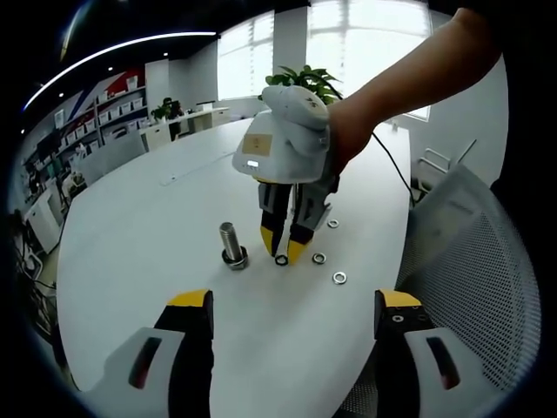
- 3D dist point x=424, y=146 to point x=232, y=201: 2461 mm
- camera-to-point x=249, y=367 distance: 132 mm
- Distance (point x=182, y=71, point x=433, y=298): 5643 mm
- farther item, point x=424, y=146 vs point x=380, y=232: point x=424, y=146
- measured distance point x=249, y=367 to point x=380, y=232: 281 mm
